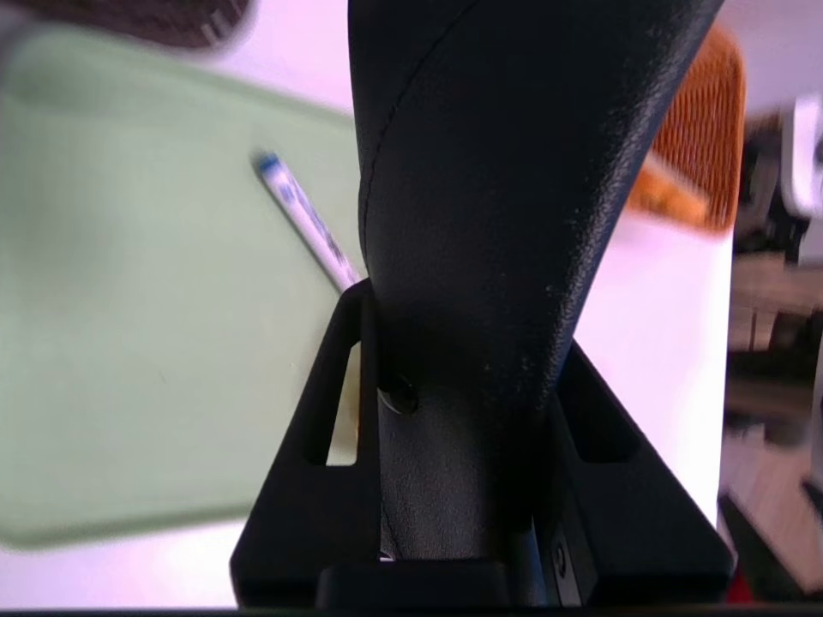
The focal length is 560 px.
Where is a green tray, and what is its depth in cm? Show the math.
Pixel: (154, 298)
Edges: (143, 529), (192, 68)
Size in the image = sqrt((192 - 143)^2 + (529 - 68)^2) = 464 px
Actual size: about 27.0 cm
Depth = focal length * actual size / size in the image = 560 * 27.0 / 464 = 32.6 cm
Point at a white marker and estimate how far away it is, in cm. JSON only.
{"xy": [273, 170], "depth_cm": 34.7}
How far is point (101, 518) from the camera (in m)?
0.304
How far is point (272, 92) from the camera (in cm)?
35.4
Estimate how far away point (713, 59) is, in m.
0.528
